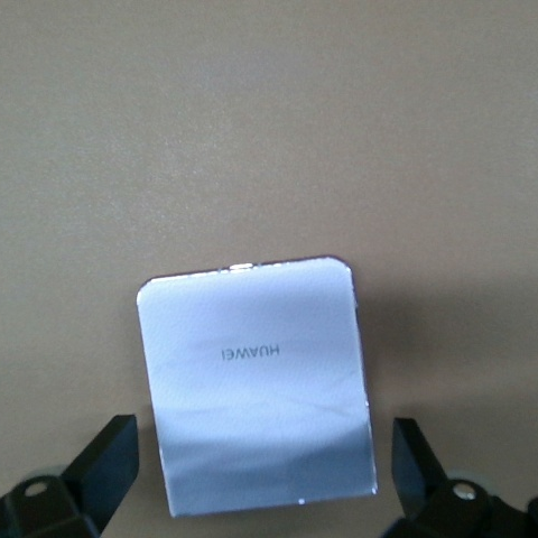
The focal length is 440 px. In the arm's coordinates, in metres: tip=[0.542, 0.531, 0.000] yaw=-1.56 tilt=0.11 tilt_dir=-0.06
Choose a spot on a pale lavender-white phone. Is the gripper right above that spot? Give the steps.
Pale lavender-white phone: pixel (256, 381)
Spot straight below the gripper: (269, 428)
Error right in the picture ~ -0.003 m
Error up in the picture ~ 0.023 m
Picture right, in the arm's axes = (cos(yaw), sin(yaw)) = (cos(-1.56), sin(-1.56)) = (0.011, -1.000)
Picture up, in the arm's axes = (-sin(yaw), cos(yaw)) = (1.000, 0.011)
Move = error right * picture right + error up * picture up = -0.003 * (0.011, -1.000) + 0.023 * (1.000, 0.011) = (0.023, 0.003) m
Target = tip + move = (0.542, 0.531) + (0.023, 0.003) = (0.565, 0.534) m
Length of the move = sqrt(0.023**2 + 0.003**2) = 0.023 m
Lined up (within 0.02 m)? 0.023 >= 0.02, so no
